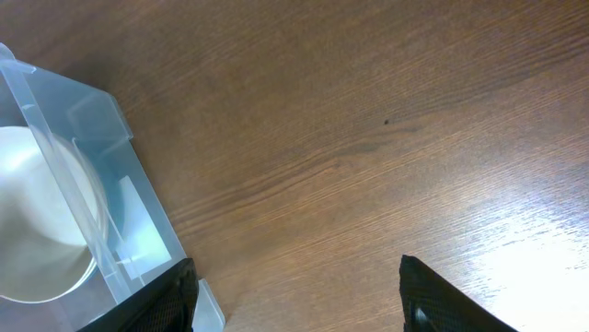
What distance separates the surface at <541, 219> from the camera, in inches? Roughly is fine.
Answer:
around 12 inches
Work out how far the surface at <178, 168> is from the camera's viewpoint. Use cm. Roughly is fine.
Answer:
around 38 centimetres
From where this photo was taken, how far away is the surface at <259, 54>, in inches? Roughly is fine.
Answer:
around 14 inches
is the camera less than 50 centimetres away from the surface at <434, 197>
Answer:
yes
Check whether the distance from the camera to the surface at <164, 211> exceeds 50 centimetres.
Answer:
no
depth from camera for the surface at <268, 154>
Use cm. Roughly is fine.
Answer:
around 35 centimetres
